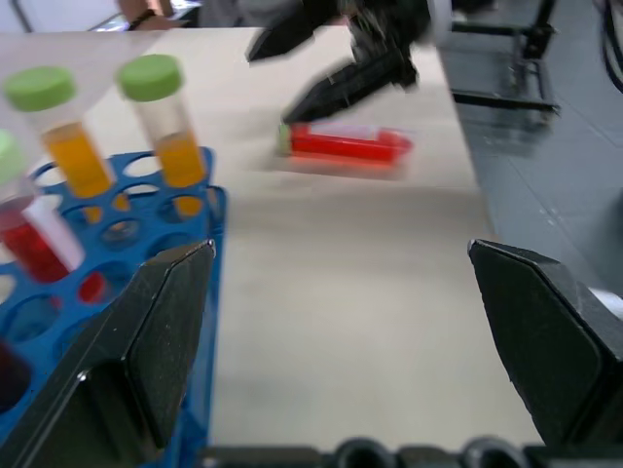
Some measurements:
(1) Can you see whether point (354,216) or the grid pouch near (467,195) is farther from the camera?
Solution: Not in frame.
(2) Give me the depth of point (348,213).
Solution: 288mm.
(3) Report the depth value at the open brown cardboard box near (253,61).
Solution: Not in view.
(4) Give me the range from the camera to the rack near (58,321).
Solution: 183mm.
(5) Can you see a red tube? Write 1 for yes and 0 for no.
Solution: 1
